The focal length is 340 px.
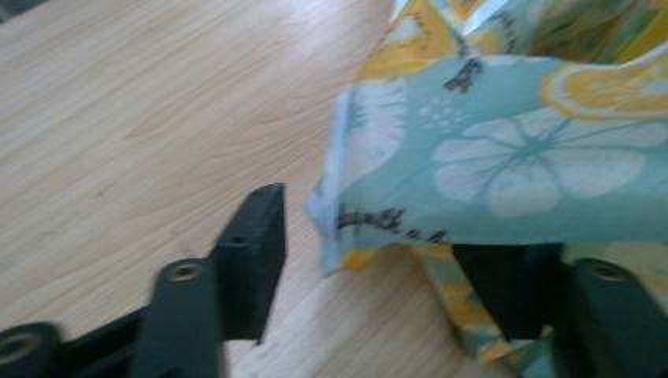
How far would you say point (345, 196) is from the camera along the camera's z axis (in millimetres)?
75

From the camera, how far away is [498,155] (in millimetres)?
70

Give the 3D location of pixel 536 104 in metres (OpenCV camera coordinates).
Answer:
(0.044, -0.018, 0.074)

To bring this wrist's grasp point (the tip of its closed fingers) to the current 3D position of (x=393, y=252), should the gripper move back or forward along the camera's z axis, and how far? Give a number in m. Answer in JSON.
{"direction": "forward", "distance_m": 0.071}

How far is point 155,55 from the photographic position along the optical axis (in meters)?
0.260

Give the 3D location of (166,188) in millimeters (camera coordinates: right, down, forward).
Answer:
(-103, -1, 210)

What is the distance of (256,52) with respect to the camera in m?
0.254

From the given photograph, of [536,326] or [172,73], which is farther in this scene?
[172,73]

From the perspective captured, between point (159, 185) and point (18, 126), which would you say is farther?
point (18, 126)

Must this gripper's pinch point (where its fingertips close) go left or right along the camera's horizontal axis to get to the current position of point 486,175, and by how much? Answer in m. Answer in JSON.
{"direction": "right", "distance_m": 0.021}

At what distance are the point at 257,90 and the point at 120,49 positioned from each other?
0.404 ft

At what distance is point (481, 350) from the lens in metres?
0.152

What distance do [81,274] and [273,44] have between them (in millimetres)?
195

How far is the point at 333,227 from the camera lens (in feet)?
0.317

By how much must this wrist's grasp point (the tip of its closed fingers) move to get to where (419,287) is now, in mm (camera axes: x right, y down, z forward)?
(34, 43, 62)

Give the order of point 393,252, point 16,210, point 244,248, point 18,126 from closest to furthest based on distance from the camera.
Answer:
1. point 244,248
2. point 393,252
3. point 16,210
4. point 18,126

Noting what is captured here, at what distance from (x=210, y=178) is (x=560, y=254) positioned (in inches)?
7.39

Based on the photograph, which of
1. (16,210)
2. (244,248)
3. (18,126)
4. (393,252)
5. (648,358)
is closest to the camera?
(648,358)

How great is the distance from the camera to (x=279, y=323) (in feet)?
0.564

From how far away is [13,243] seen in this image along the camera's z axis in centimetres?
20.0

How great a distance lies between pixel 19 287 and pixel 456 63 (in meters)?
0.245

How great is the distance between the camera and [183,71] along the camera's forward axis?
9.87 inches

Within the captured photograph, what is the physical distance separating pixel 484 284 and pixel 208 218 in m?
0.159

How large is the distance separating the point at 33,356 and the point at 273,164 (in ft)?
0.550

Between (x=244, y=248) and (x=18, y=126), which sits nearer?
(x=244, y=248)

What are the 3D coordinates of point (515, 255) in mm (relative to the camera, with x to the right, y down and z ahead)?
(39, 14, 73)

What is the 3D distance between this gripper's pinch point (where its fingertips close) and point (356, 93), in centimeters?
4.4
